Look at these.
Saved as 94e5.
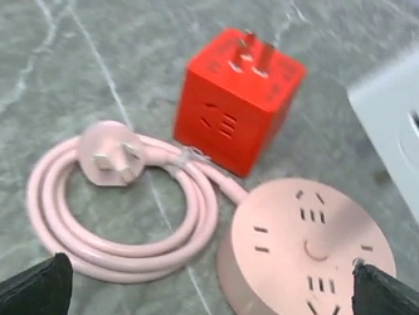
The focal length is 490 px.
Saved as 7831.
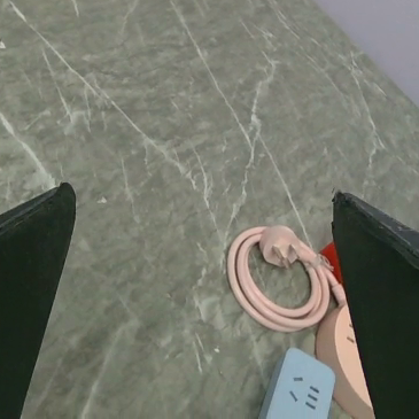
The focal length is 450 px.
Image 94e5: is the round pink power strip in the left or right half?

right

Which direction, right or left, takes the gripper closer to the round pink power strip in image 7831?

right

